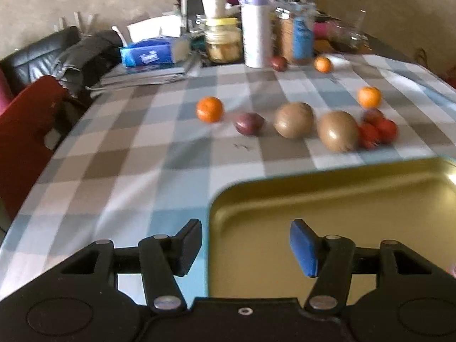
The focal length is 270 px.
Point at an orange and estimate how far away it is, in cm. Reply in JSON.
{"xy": [209, 110], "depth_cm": 38.6}
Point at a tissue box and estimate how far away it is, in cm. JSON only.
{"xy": [158, 50], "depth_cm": 59.0}
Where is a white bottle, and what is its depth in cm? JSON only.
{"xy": [255, 7], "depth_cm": 50.1}
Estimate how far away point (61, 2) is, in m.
1.254
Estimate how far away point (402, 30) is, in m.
1.525
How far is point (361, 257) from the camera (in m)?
0.090
